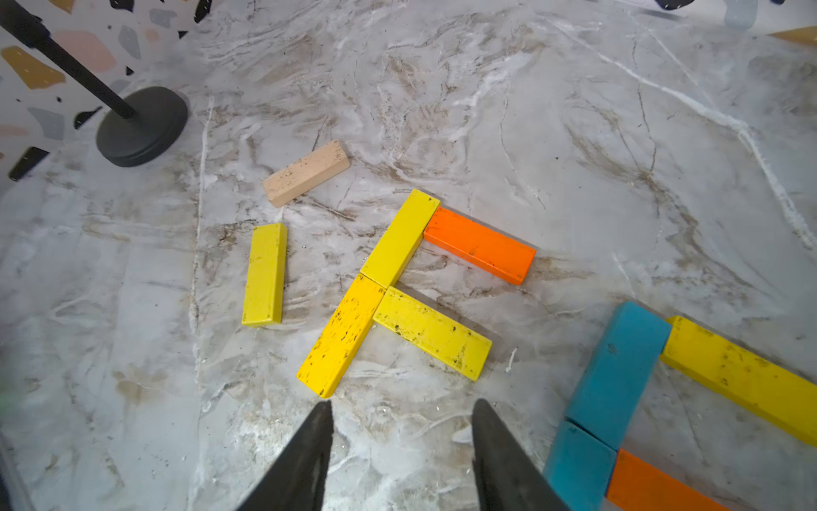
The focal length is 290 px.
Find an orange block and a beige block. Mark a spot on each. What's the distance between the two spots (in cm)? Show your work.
Orange block: pixel (654, 486), depth ~ 16.9 cm
Beige block: pixel (305, 173), depth ~ 29.5 cm
Difference in the image plane ~ 32.3 cm
Depth difference = 29.5 - 16.9 = 12.6 cm
Distance = sqrt(difference in the image plane**2 + depth difference**2) = sqrt(32.3**2 + 12.6**2) = 34.7 cm
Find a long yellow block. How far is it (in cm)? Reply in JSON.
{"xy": [738, 376], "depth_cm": 18.1}
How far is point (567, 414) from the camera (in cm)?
19.3
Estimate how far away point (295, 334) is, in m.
0.250
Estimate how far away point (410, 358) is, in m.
0.228
